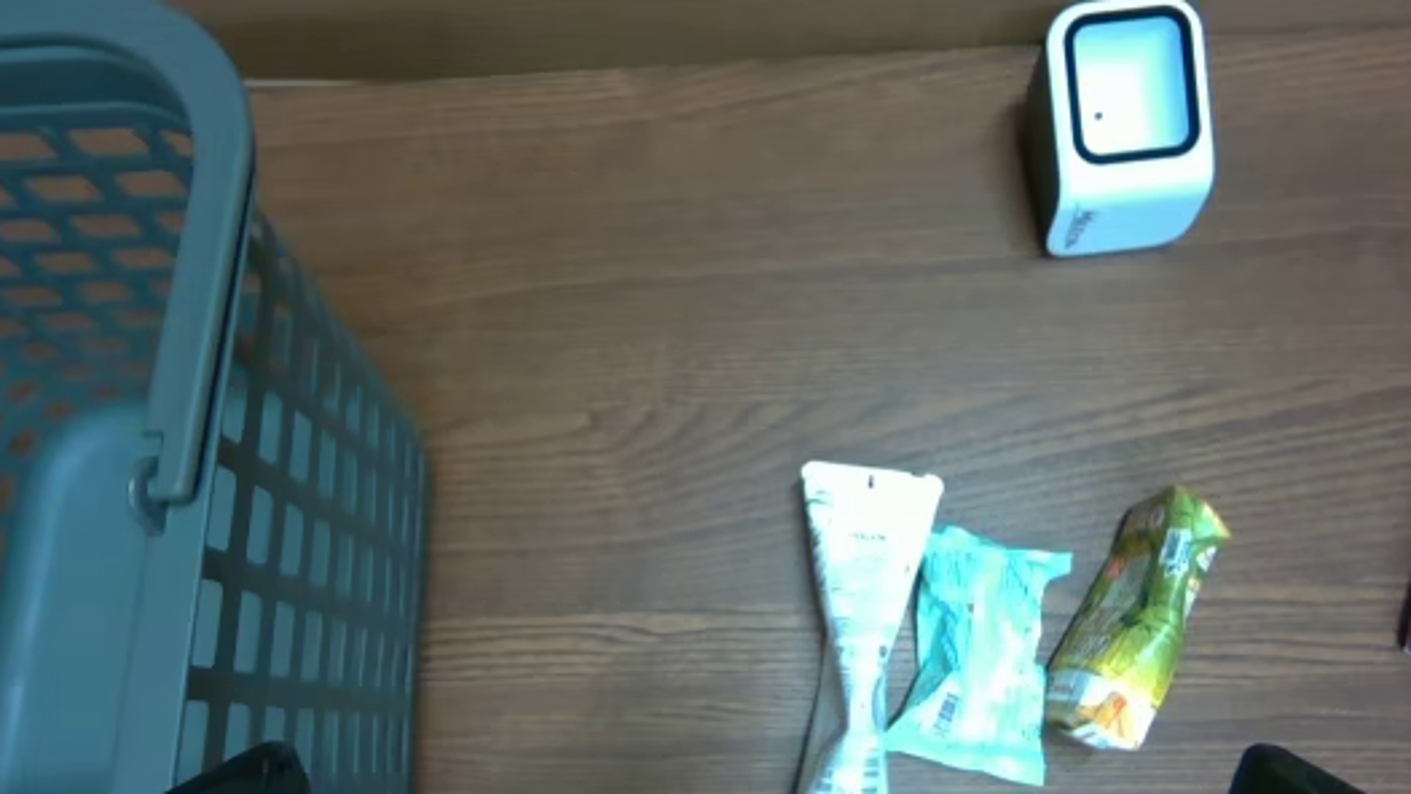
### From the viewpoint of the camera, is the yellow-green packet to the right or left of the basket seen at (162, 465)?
right

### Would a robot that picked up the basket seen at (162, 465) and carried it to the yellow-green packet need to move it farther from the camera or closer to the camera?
farther

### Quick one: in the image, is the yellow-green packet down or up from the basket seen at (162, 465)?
down

